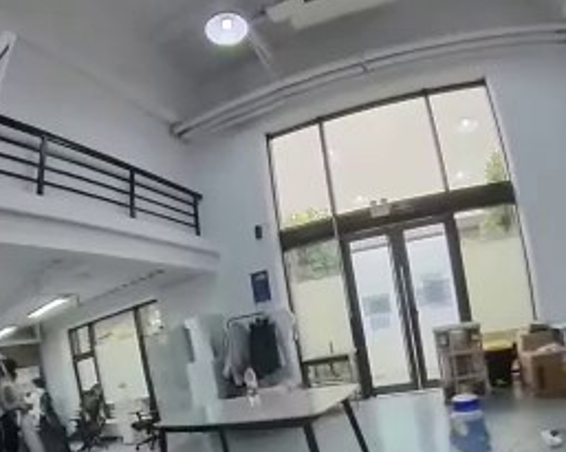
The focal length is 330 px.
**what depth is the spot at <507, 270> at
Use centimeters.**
367.1

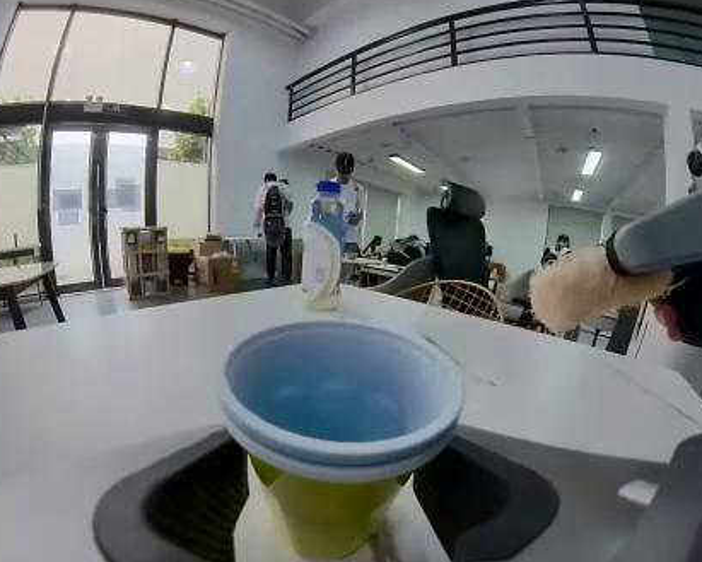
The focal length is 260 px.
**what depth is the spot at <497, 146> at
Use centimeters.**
352.7

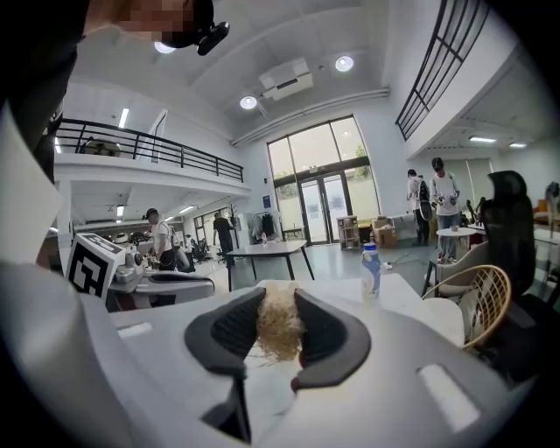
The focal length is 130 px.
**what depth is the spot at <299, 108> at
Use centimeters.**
362.4

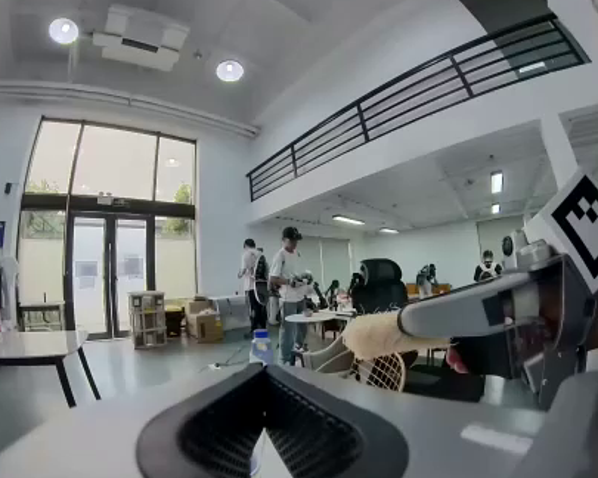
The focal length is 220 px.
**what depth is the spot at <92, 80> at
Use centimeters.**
260.3

